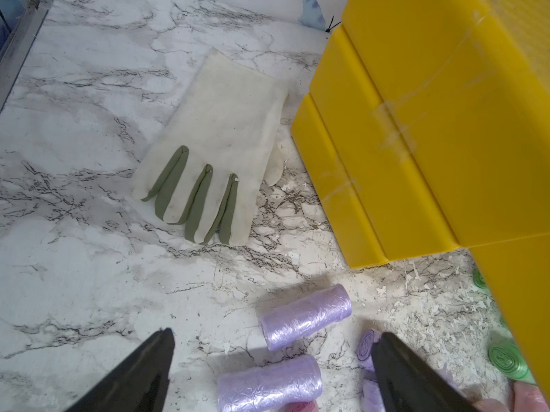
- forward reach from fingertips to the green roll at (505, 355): 12.0 centimetres
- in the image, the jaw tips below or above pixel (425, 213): below
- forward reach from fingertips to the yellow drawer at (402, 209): 11.1 centimetres
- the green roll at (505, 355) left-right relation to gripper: right
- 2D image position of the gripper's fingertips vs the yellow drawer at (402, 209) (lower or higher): lower
